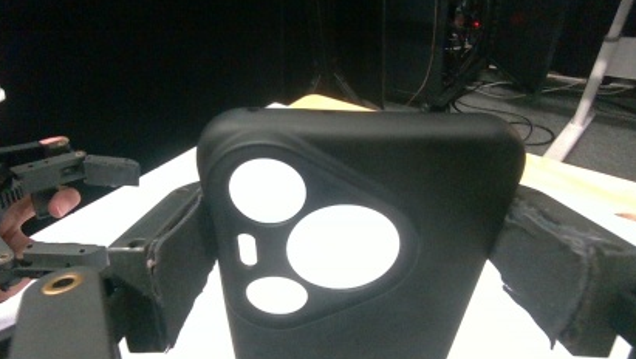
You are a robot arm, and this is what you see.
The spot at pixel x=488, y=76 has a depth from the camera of 2003 millimetres.
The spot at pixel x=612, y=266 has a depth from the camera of 61 millimetres.
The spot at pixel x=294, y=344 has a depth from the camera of 96 millimetres.
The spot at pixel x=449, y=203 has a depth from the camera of 78 millimetres.
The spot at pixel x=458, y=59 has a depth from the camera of 1698 millimetres.
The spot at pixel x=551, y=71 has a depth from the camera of 1830 millimetres.
